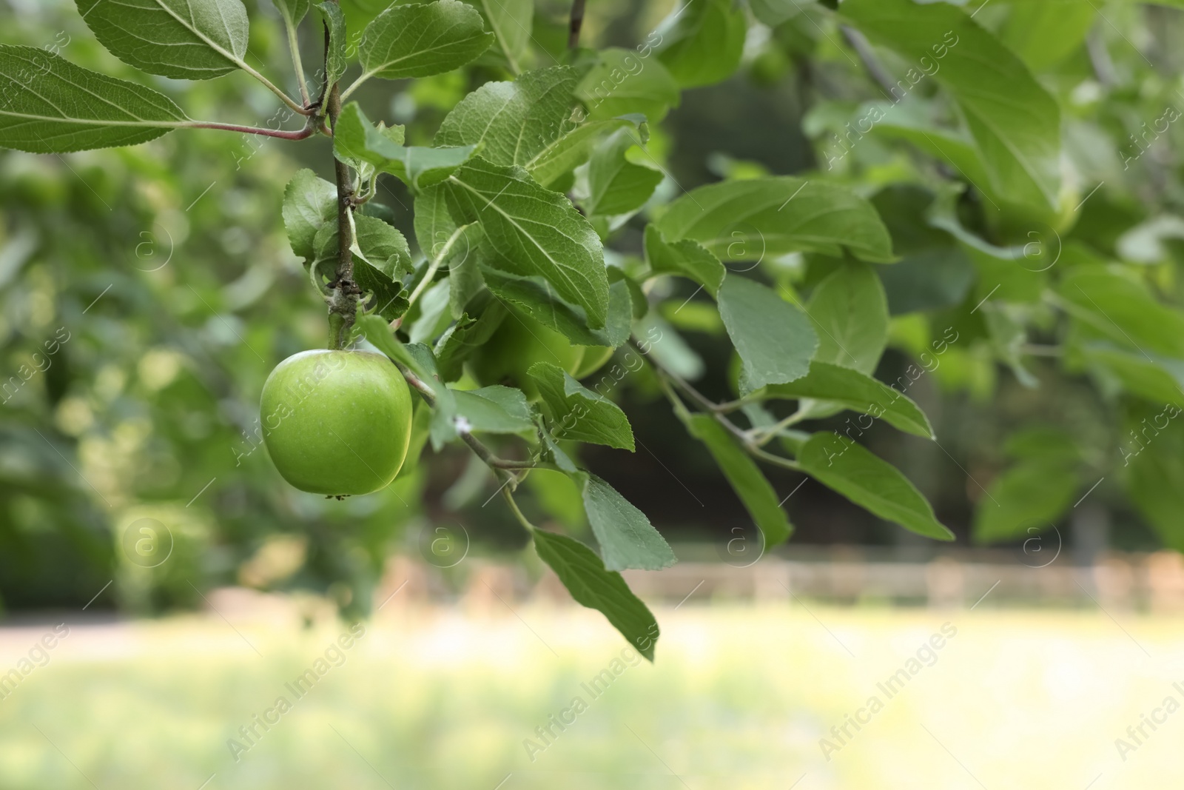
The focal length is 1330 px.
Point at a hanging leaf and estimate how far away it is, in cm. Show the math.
Position in the image: (869, 483)
Edges: (806, 442), (953, 538)
Apparent size = √((953 - 806)² + (538 - 442)²) = 176 px
Real size ≈ 9.0 cm
Distance from the camera = focal length · real size / apparent size = 1330 · 9.0 / 176 = 68.0 cm
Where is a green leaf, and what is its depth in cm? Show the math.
Position in the image: (777, 221)
Edges: (663, 213), (886, 230)
Apparent size = √((886 - 663)² + (230 - 213)²) = 224 px
Real size ≈ 11.5 cm
Distance from the camera = focal length · real size / apparent size = 1330 · 11.5 / 224 = 68.3 cm
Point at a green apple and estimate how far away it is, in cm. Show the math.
Position in the image: (337, 420)
Edges: (263, 385), (406, 454)
Apparent size = √((406 - 263)² + (454 - 385)²) = 159 px
Real size ≈ 6.1 cm
Distance from the camera = focal length · real size / apparent size = 1330 · 6.1 / 159 = 51.0 cm
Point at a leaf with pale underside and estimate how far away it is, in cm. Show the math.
Position in the image: (598, 588)
Edges: (536, 529), (655, 643)
Apparent size = √((655 - 536)² + (643 - 529)²) = 165 px
Real size ≈ 6.9 cm
Distance from the camera = focal length · real size / apparent size = 1330 · 6.9 / 165 = 55.6 cm
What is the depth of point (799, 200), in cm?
67.1
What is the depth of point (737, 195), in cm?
66.9
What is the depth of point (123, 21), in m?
0.509
